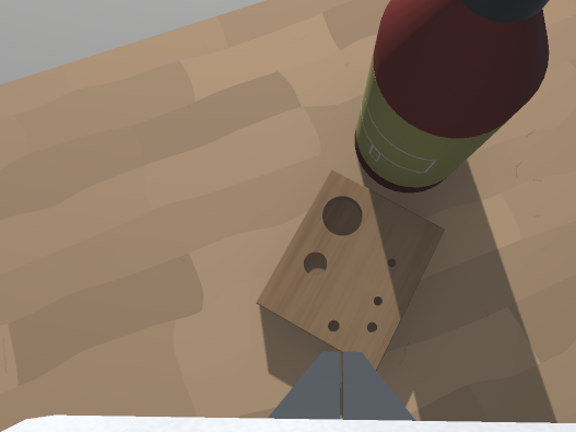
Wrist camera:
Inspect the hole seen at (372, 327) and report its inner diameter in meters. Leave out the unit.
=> 0.005
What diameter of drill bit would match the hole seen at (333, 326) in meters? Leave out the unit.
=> 0.006
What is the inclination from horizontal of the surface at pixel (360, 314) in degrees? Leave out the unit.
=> 0
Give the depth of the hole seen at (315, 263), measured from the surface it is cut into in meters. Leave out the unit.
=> 0.004
